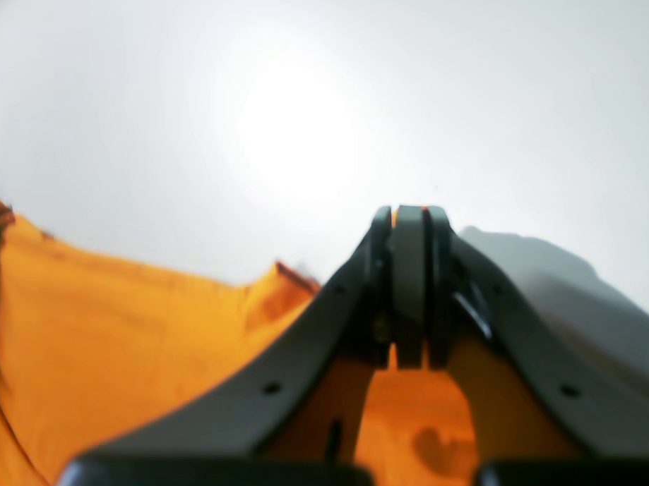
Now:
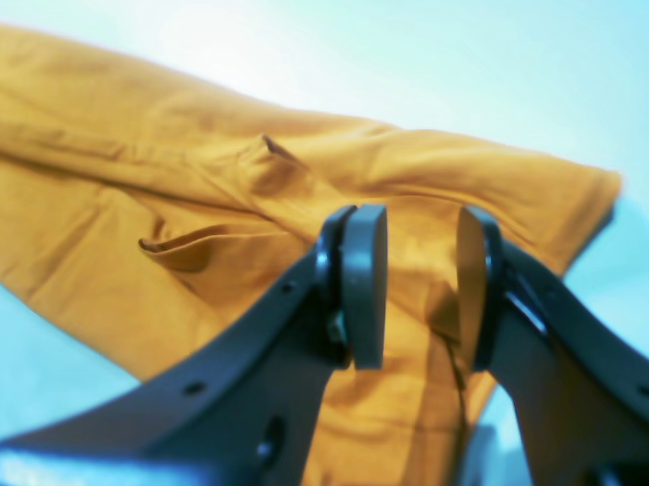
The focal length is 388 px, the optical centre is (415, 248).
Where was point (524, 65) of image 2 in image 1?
[479, 152]
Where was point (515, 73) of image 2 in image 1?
[469, 167]
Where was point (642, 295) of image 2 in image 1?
out of view
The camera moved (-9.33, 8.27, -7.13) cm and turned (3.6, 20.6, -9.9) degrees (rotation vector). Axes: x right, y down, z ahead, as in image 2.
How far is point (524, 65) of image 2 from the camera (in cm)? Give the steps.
Match in image 1: (479, 152)
Lens distortion: small
With the camera's turn undone = (479, 152) rotated by (-3.6, -20.6, 9.9) degrees = (352, 178)
Shift in x = 352 − 524 = -172 px
Pixels from centre = 352 − 415 = -63 px
Depth = (focal length × move right − pixels from centre × move ahead) / shift = (388 × (-9.33) − (-63) × (-7.13)) / (-172) = (-3620.04 − 449.19) / (-172) = -4069.23 / (-172) = 23.7 cm
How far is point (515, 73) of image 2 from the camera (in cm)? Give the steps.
Match in image 1: (469, 167)
Lens distortion: small
With the camera's turn undone = (469, 167) rotated by (-3.6, -20.6, 9.9) degrees = (340, 190)
Shift in x = 340 − 515 = -175 px
Pixels from centre = 340 − 415 = -75 px
Depth = (focal length × move right − pixels from centre × move ahead) / shift = (388 × (-9.33) − (-75) × (-7.13)) / (-175) = (-3620.04 − 534.75) / (-175) = -4154.79 / (-175) = 23.7 cm
